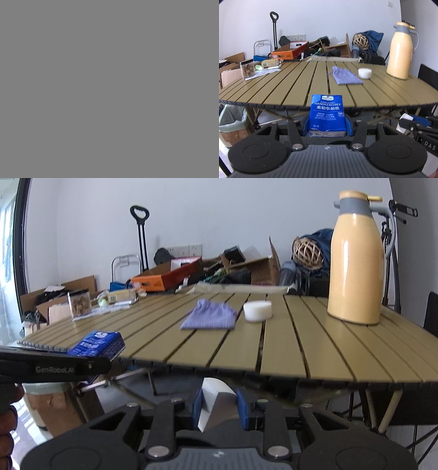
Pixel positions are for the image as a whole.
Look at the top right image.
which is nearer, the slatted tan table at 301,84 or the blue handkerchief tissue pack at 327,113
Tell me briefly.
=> Going with the blue handkerchief tissue pack.
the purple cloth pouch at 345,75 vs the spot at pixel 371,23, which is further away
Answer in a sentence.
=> The spot at pixel 371,23 sits farther back.
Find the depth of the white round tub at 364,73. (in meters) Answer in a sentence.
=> I'd estimate 0.41 metres.
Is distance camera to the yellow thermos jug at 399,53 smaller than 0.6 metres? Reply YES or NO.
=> YES
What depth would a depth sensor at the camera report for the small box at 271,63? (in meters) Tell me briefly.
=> Roughly 0.58 metres.
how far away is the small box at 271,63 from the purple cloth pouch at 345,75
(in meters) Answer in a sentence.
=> The distance is about 0.50 metres.
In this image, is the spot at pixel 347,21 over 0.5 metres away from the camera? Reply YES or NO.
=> YES
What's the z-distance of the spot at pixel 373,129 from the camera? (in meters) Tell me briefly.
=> Close to 0.09 metres.
